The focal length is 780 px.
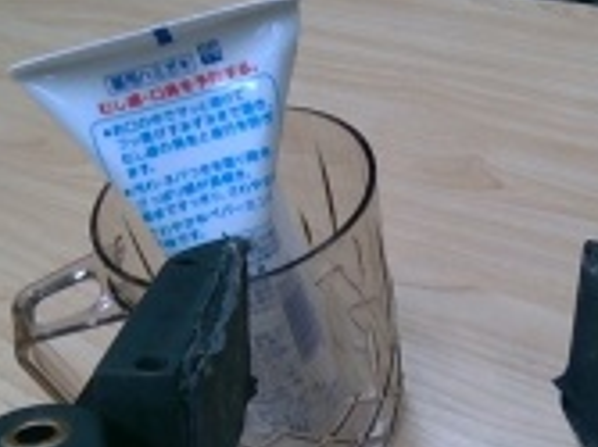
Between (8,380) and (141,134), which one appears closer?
(141,134)

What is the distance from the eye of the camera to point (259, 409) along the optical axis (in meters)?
0.214

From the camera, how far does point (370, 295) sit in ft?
0.678

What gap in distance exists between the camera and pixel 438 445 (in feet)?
0.819

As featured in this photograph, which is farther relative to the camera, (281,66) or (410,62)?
(410,62)

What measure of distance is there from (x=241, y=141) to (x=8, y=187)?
292 millimetres

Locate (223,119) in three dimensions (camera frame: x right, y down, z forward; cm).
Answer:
(-1.6, -2.2, 17.3)

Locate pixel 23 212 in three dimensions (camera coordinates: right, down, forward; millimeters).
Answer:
(-139, -5, 405)

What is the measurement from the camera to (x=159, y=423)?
0.236ft

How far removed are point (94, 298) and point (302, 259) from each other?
6.4cm

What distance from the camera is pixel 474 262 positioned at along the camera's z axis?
1.021ft

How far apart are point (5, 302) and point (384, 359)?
20.0cm

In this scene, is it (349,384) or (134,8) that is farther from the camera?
(134,8)

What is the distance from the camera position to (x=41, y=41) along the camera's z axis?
57.1 centimetres

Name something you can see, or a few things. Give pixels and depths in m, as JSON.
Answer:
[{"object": "tube", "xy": [184, 130], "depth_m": 0.174}, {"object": "mug", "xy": [309, 330], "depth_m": 0.196}]

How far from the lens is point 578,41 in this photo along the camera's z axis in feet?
1.397

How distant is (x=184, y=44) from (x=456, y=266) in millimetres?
177

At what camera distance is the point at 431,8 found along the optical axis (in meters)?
0.487
